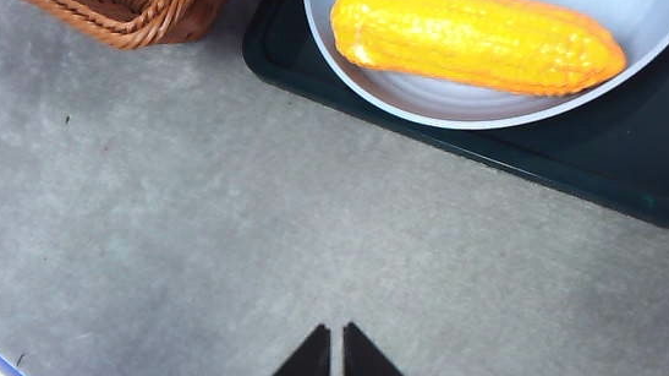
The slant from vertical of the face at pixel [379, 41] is 33 degrees.
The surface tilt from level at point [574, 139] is 2 degrees.
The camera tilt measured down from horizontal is 64 degrees.
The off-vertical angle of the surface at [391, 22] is 58 degrees.
